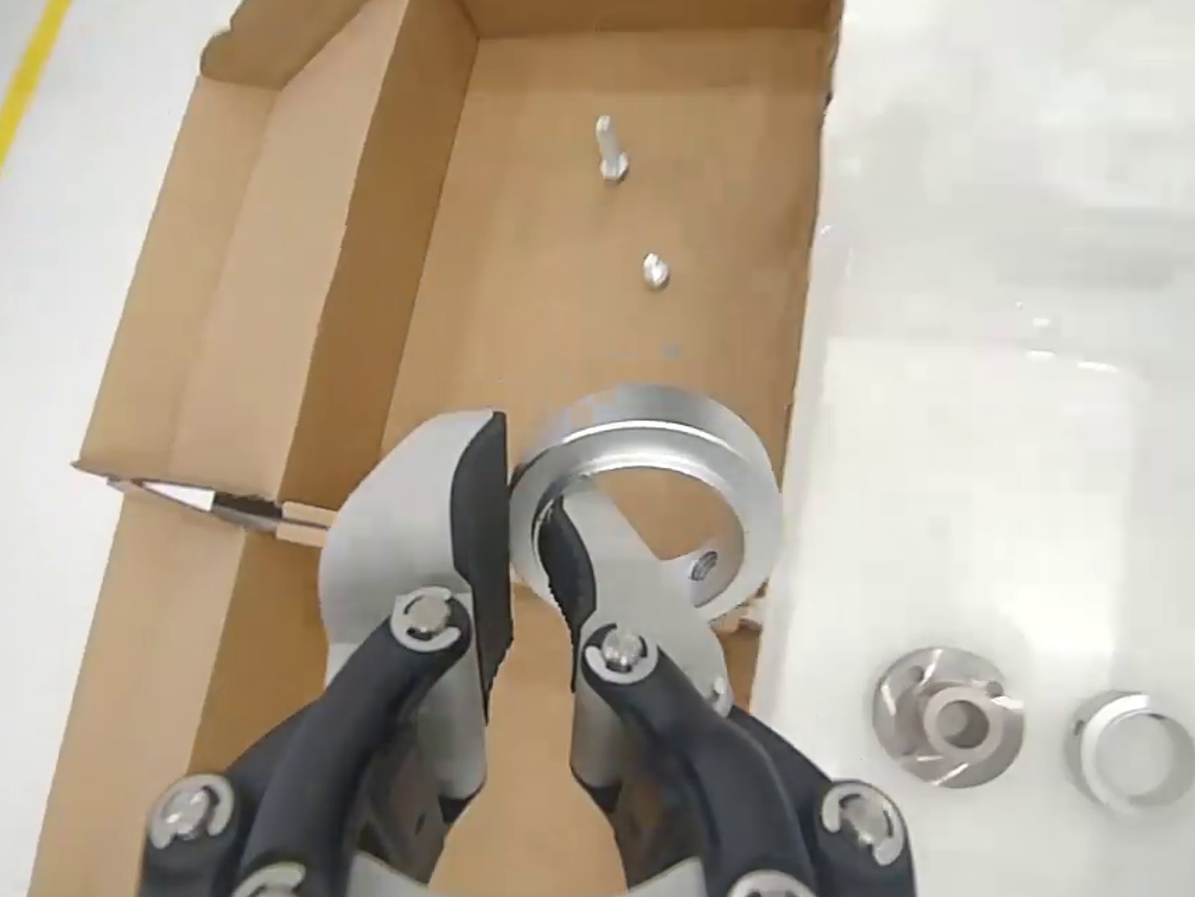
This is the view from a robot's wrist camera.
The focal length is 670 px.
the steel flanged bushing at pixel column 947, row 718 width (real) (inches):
2.2
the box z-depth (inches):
13.9
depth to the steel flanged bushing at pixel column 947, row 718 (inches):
10.2
